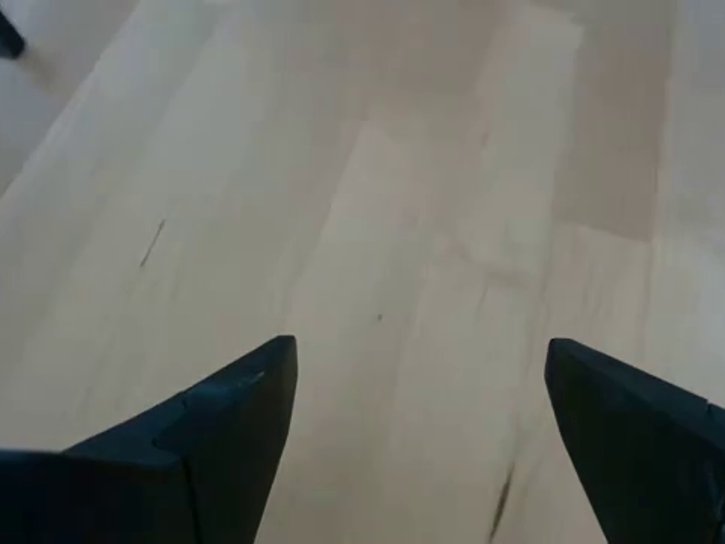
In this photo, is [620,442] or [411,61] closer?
[620,442]

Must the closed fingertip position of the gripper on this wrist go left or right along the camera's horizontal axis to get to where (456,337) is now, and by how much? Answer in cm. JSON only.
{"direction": "right", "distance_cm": 2.7}

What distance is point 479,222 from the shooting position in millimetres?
218

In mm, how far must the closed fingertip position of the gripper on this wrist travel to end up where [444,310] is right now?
95

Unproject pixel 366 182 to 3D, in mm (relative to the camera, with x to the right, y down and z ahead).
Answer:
(2, -41, 224)

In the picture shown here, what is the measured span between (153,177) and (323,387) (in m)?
0.12

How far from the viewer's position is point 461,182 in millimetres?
226

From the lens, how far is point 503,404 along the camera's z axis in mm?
187

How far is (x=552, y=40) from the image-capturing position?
0.26 metres

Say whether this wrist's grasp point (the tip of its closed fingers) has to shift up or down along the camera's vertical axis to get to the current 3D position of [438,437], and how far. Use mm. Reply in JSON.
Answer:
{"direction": "down", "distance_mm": 42}

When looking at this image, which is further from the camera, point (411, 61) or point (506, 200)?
point (411, 61)

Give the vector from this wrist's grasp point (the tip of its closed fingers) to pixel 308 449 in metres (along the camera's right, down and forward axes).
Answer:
(-0.030, 0.045, 0.070)

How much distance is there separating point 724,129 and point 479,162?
0.13 m

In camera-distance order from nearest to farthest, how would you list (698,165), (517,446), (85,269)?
(517,446) < (85,269) < (698,165)

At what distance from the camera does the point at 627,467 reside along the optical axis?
0.07m

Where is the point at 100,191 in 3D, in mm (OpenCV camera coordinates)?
(-118, -36, 220)

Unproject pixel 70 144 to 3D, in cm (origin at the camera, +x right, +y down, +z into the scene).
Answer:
(-13.7, -6.0, 22.9)

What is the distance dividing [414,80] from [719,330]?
0.18 meters

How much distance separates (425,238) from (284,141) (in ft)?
0.27

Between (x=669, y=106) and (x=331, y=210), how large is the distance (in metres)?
0.18

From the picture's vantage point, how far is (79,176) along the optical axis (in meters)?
0.22

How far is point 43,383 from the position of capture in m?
0.19

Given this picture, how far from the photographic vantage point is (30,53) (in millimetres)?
249

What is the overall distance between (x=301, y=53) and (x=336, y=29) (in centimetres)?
2.5

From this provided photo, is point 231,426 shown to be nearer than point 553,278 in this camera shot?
Yes

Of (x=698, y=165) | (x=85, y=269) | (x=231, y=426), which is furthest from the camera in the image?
(x=698, y=165)

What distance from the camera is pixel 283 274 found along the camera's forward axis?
0.21 m
